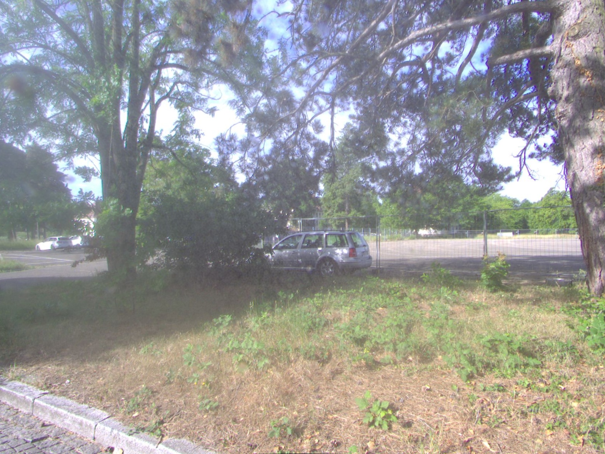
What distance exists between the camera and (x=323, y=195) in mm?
10770

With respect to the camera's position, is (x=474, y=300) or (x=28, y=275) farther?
(x=28, y=275)

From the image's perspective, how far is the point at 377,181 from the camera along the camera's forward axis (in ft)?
47.0

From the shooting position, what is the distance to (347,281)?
31.7 feet

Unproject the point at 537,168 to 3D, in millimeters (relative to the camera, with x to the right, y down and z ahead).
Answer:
(6221, -1473, 9951)

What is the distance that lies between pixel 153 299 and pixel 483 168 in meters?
9.73

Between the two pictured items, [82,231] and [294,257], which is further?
[294,257]

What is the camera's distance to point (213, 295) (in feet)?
26.5

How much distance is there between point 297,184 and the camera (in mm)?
10461

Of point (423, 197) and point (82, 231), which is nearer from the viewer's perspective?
point (82, 231)

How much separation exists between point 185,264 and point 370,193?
7789 mm

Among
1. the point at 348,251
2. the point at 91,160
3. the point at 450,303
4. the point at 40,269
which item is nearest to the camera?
the point at 450,303

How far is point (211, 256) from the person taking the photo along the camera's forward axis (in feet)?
31.5

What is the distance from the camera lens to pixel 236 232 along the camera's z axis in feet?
26.6

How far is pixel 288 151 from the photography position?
910 cm

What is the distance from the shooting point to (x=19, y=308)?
236 inches

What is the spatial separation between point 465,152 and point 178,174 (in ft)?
30.7

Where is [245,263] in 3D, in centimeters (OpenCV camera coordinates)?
(-142, 88, 918)

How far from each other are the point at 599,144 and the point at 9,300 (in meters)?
9.91

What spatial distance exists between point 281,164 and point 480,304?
5.09m

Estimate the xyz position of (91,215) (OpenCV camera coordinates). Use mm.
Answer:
(-3170, -165, 5529)

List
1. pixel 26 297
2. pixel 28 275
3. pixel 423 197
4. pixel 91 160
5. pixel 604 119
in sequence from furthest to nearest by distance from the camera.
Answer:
1. pixel 28 275
2. pixel 423 197
3. pixel 91 160
4. pixel 26 297
5. pixel 604 119

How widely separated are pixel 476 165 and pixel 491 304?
5.96 metres
